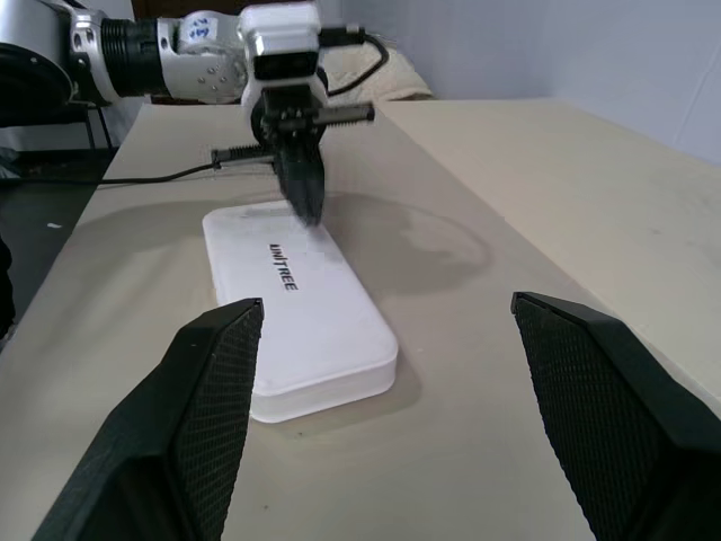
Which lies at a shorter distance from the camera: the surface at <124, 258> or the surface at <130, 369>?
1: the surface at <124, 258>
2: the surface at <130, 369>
2: the surface at <130, 369>
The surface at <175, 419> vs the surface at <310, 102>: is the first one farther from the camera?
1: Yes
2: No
2: No
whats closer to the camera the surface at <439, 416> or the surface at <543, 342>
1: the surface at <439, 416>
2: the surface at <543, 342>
2: the surface at <543, 342>
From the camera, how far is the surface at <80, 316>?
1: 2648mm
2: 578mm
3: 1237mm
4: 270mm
4: 270mm
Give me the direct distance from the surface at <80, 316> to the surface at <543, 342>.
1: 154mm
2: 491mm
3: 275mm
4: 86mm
3: 275mm
